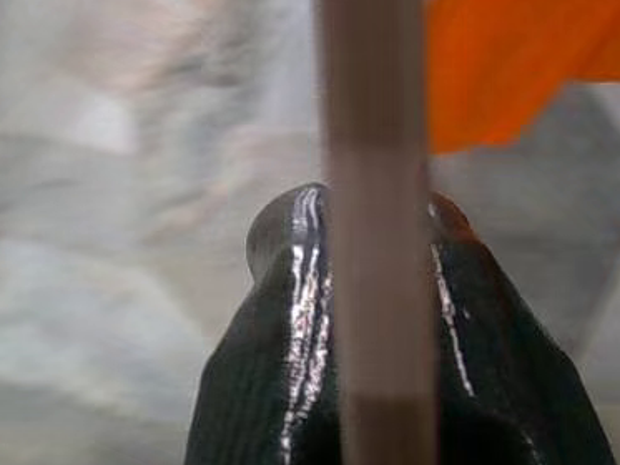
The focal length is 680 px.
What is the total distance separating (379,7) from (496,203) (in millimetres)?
813

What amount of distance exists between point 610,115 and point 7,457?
0.845 meters

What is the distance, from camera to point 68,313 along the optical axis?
2.486ft

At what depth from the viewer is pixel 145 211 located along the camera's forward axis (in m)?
0.789

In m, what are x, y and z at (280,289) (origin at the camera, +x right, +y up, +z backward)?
(-0.003, -0.006, -0.071)

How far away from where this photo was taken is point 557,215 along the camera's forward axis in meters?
0.855

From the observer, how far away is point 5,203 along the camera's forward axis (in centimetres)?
78.6

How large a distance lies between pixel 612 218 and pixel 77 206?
0.664 metres

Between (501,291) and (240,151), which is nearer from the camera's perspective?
(501,291)

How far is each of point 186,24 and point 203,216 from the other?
0.264 meters

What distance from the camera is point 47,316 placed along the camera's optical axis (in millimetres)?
758

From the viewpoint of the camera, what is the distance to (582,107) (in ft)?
2.959

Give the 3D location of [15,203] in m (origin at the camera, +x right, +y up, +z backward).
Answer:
(-0.345, 0.034, -0.786)

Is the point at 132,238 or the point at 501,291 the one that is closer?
the point at 501,291

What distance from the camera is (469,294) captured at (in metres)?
0.070

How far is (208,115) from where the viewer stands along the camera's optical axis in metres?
0.826

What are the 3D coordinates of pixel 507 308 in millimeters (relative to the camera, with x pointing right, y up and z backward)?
(20, -8, -69)

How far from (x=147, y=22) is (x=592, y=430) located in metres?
0.876

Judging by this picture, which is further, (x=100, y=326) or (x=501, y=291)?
(x=100, y=326)

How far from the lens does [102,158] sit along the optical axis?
80.3cm
